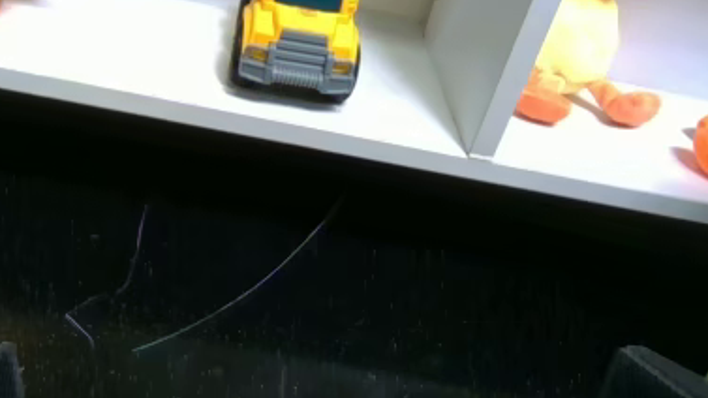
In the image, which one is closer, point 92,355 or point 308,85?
point 92,355

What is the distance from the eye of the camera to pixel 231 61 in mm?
312

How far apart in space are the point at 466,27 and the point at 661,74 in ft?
0.572

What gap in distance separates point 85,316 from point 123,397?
51mm

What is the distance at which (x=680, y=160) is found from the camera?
1.194 feet

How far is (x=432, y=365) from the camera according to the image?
1.041ft

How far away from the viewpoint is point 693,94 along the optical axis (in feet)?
1.493

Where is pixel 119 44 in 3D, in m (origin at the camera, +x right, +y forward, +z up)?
(-0.129, 0.321, 0.085)

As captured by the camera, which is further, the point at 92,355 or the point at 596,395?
the point at 596,395

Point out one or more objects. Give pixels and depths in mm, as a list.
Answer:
- toy truck (297, 12): 287 mm
- white shelf (119, 47): 317 mm

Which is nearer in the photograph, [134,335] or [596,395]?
[134,335]

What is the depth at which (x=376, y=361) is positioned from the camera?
1.014 feet

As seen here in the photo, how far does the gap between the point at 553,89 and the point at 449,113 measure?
6.6 centimetres

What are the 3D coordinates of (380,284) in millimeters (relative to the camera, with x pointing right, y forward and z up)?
(14, 359, -50)

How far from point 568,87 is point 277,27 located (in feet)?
0.587

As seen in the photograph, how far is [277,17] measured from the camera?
28.3 centimetres

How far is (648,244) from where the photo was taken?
0.471 meters

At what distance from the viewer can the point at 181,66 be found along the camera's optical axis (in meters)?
0.315
